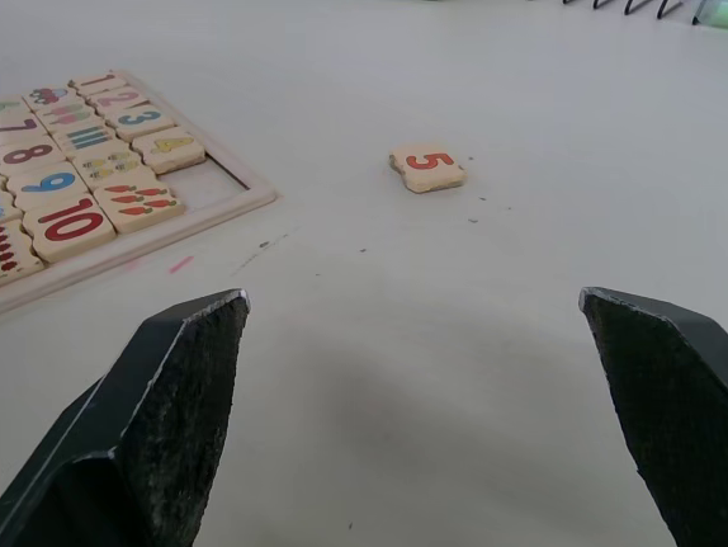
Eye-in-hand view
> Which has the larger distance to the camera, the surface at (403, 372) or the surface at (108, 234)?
the surface at (108, 234)
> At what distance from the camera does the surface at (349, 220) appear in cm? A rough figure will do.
21 centimeters
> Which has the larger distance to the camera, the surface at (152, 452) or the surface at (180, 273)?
the surface at (180, 273)
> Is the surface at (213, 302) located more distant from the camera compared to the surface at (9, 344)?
no
